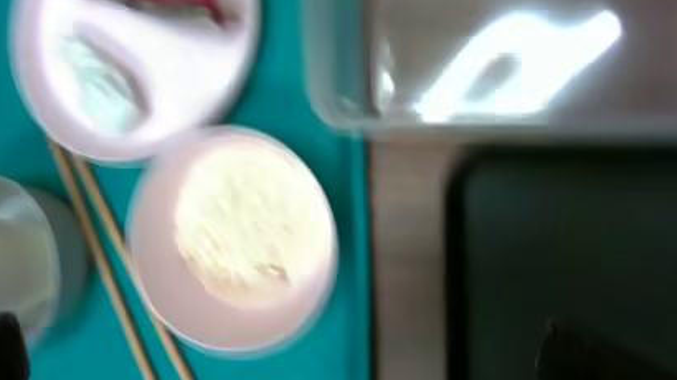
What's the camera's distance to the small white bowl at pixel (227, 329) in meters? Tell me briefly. 0.303 m or so.
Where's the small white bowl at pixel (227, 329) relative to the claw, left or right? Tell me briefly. I'd say left.
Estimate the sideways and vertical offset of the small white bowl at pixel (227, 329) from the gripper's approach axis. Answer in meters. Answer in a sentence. It's 0.031 m to the left and 0.149 m down in the gripper's frame.
